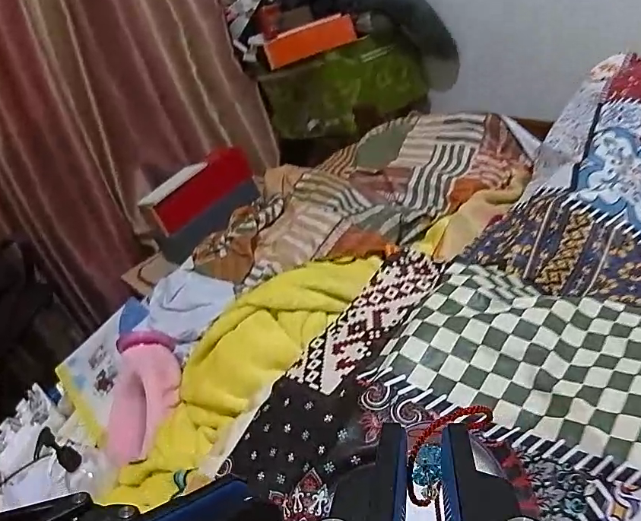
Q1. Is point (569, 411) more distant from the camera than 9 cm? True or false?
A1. true

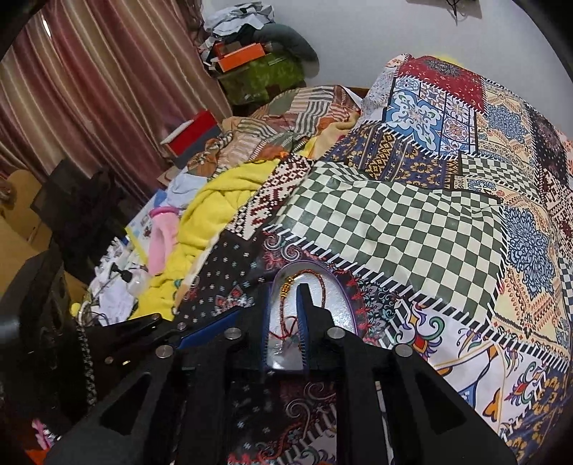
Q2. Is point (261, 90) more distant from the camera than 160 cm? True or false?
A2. false

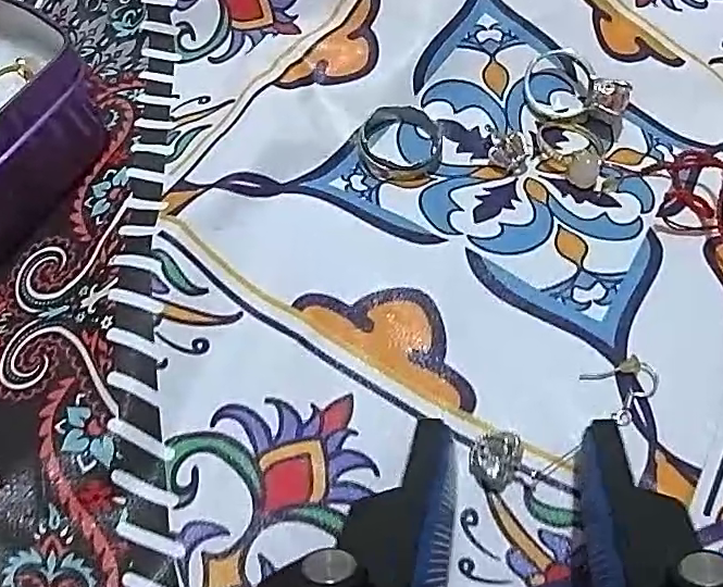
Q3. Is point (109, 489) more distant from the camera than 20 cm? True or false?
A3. false

